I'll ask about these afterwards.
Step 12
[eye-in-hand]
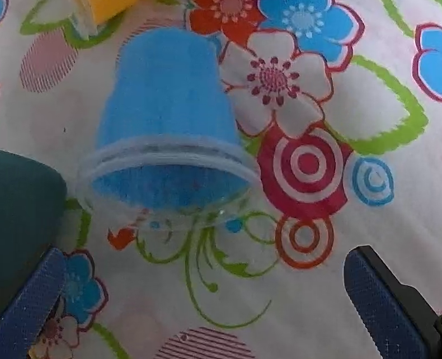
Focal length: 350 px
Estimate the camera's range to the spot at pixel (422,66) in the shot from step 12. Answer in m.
Maybe 0.182m.
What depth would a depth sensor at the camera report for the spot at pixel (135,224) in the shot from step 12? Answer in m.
About 0.181m from the camera.
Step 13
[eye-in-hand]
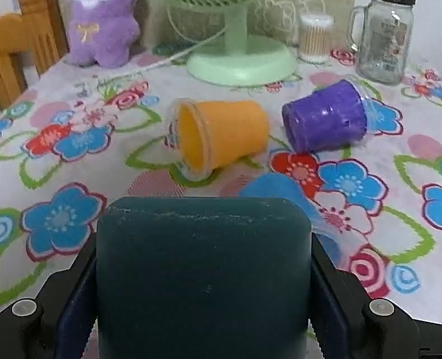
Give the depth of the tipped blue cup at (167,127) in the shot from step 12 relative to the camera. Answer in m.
It's 0.118m away.
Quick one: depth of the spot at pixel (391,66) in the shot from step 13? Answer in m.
Depth: 0.442m.
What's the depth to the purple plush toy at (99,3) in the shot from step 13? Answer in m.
That's 0.480m.
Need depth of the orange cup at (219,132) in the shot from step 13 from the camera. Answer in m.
The orange cup at (219,132) in the shot from step 13 sits about 0.293m away.
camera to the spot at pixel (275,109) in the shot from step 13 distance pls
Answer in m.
Estimated at 0.420m.
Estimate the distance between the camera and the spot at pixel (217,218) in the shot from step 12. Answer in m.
Looks like 0.176m.
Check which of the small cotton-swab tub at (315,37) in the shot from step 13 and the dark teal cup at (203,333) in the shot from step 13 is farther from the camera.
Farther: the small cotton-swab tub
